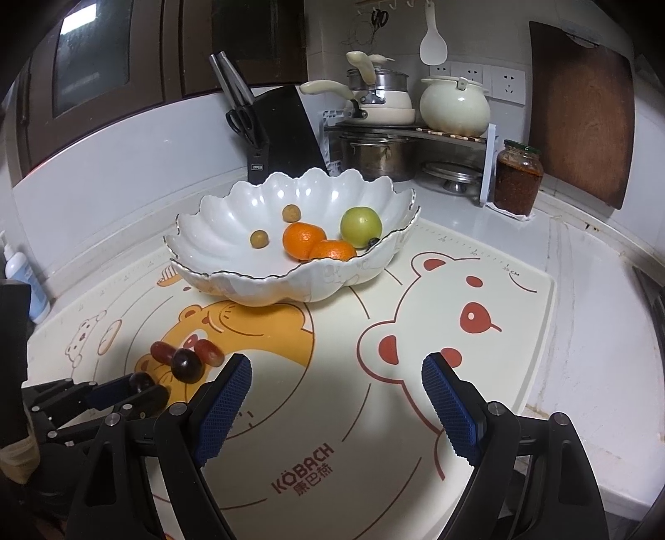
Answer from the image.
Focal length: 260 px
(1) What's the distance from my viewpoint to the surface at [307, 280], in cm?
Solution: 17.3 cm.
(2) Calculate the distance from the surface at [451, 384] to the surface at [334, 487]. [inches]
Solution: 3.8 in.
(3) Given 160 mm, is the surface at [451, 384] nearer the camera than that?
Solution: Yes.
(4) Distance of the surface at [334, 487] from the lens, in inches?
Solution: 4.5 in.
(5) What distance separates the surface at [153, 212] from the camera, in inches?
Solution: 15.4 in.
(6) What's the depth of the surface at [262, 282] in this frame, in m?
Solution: 0.170 m.
